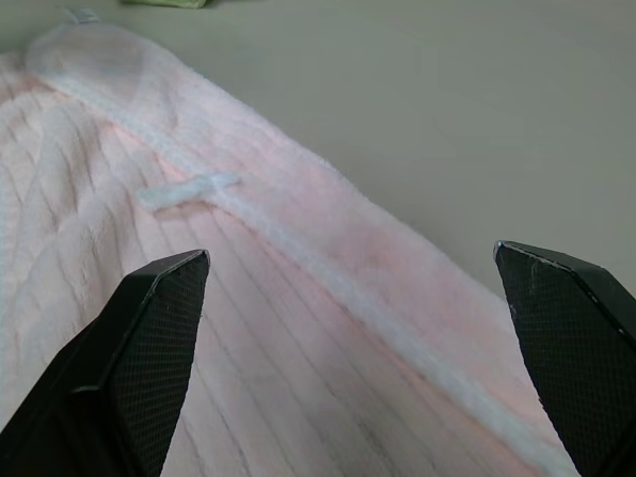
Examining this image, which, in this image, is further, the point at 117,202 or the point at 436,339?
the point at 117,202

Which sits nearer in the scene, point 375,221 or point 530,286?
point 530,286

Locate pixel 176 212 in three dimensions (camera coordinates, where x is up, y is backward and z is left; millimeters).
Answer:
(13, -210, 70)

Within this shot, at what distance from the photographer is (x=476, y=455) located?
0.428 ft

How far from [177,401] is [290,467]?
6.5cm

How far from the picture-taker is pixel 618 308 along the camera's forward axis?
6.7 centimetres

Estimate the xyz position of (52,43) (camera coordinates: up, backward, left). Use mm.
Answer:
(159, -337, 215)

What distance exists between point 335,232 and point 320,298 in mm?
36

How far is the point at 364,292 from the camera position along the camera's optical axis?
0.565ft

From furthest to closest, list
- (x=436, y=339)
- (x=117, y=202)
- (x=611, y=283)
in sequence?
1. (x=117, y=202)
2. (x=436, y=339)
3. (x=611, y=283)

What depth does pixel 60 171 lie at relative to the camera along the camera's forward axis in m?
0.23

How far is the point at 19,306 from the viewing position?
0.17m

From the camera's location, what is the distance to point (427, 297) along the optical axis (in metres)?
0.17

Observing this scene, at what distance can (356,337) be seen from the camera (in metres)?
0.16

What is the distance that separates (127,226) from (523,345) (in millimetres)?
178

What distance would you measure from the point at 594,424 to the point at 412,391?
0.08m

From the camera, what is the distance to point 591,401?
69 mm

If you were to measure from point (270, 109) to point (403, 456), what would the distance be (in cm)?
22.6

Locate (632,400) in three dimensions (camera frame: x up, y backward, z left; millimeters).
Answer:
(-23, -60, -45)

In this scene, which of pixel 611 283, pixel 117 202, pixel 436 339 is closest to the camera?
pixel 611 283

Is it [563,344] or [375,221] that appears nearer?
[563,344]

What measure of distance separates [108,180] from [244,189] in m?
0.08

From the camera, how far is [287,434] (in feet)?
0.45
